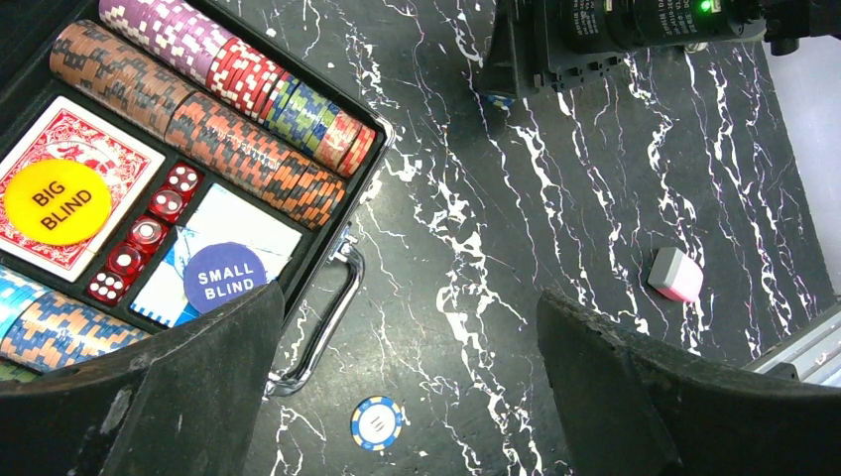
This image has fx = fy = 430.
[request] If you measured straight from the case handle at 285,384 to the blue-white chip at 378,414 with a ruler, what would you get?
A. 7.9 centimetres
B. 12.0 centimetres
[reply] A.
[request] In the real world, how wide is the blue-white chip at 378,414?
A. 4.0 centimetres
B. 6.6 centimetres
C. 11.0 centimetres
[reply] A.
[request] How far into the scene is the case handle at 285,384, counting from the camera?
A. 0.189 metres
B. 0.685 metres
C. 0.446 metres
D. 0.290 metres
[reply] D.
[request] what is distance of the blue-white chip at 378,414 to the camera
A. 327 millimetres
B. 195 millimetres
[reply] A.
